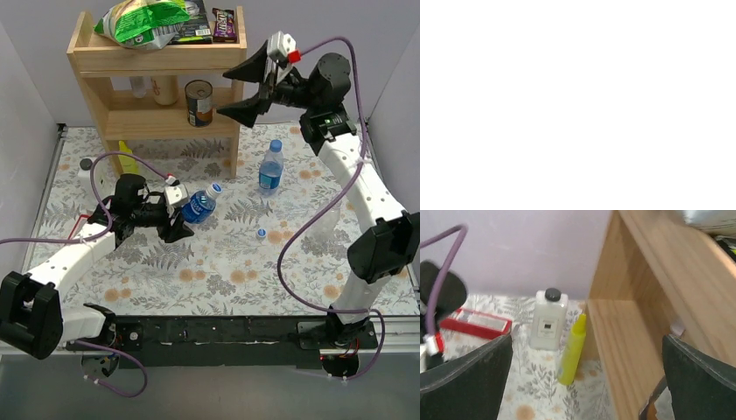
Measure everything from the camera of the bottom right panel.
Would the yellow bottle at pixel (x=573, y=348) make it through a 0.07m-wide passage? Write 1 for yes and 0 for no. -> 1
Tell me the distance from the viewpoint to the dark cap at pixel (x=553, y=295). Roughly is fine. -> 0.61m
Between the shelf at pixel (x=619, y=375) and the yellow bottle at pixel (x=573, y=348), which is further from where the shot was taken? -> the yellow bottle
